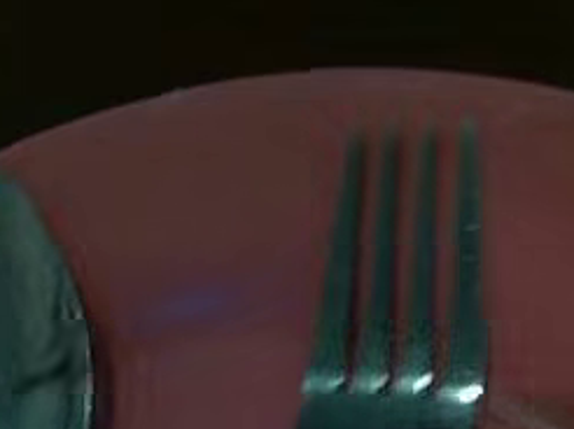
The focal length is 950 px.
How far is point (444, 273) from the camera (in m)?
0.118
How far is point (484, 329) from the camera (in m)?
0.116
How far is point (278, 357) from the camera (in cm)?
12.2
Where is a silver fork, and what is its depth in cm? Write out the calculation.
Pixel: (360, 402)
Endpoints: (320, 315), (486, 344)
Size in the image = √((486 - 320)² + (344 - 315)²) = 169 px
Real size ≈ 2.1 cm
Depth = focal length × real size / size in the image = 950 × 2.1 / 169 = 11.8 cm
